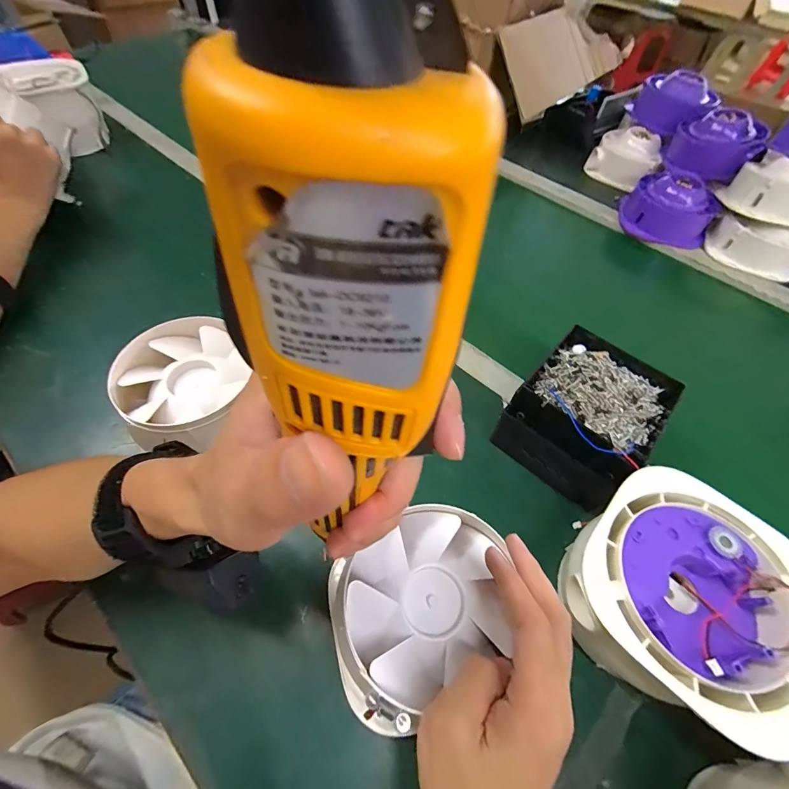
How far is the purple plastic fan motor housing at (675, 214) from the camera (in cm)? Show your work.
Endpoints: (617, 208), (721, 208)
Physical span ≈ 17.1 cm
Apparent span = 721 − 617 = 104 px
Focal length ≈ 380 px
Distance = focal length × physical span / apparent span = 380 × 17.1 / 104 = 62.5 cm
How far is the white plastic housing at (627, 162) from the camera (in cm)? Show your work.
Endpoints: (641, 126), (610, 186)
Physical span ≈ 12.6 cm
Apparent span = √((641 − 610)² + (186 − 126)²) = 68 px
Distance = focal length × physical span / apparent span = 380 × 12.6 / 68 = 70.4 cm
